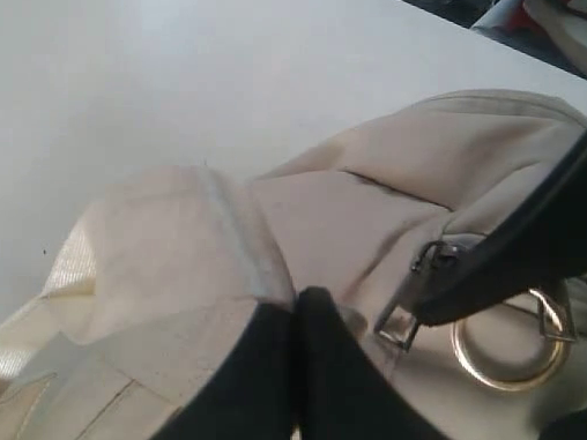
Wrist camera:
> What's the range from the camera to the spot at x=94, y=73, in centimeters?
Approximately 45.4 cm.
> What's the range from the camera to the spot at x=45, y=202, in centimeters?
Approximately 38.4 cm.
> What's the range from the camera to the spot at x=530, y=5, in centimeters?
Approximately 87.7 cm.
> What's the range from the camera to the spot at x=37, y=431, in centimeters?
Approximately 31.0 cm.
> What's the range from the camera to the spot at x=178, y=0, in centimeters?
Approximately 52.0 cm.
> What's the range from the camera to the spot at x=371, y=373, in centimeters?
Approximately 8.5 cm.
